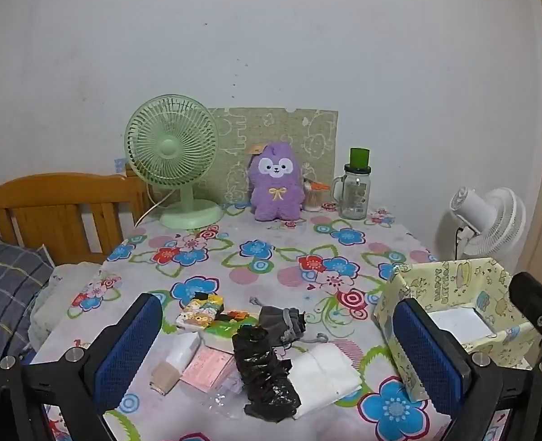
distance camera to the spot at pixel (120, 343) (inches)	2.9
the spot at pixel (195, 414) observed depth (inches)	9.4
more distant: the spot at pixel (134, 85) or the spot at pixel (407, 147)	spot at pixel (407, 147)
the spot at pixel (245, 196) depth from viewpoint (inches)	33.6
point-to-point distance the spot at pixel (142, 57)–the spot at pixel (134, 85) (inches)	3.5
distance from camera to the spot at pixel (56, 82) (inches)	25.5
